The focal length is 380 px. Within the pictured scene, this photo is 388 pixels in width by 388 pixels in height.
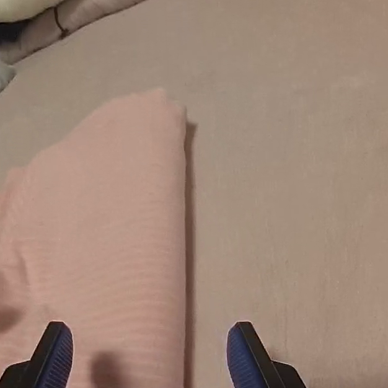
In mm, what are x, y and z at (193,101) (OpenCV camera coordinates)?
(1, -73, 296)

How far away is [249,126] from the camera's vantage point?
25.0 cm

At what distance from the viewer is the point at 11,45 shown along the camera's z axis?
667mm

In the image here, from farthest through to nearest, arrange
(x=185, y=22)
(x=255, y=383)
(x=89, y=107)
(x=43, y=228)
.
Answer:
(x=185, y=22) > (x=89, y=107) > (x=43, y=228) > (x=255, y=383)

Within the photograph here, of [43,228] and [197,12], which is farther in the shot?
[197,12]

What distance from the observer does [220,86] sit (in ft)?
0.978

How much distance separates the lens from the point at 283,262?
0.566 ft

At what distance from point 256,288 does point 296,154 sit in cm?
8.7

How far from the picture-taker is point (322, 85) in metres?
0.253

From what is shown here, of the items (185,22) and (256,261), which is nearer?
(256,261)

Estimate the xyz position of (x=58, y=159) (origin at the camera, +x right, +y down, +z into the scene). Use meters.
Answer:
(-0.093, -0.025, 0.250)

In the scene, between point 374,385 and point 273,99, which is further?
point 273,99

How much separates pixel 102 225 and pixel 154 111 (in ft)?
0.288

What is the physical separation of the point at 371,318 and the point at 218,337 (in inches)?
2.63

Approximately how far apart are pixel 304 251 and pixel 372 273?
0.114 ft

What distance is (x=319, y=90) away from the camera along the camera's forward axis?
0.821ft

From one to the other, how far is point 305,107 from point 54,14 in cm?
59.6

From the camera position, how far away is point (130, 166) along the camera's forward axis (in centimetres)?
21.7

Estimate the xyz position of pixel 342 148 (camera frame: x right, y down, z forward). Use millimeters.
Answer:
(85, -27, 206)

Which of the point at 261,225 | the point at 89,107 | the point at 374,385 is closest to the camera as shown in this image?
the point at 374,385

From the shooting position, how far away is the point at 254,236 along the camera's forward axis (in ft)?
0.621

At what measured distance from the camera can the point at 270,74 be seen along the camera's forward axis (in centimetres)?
28.6

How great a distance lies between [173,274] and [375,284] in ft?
0.298
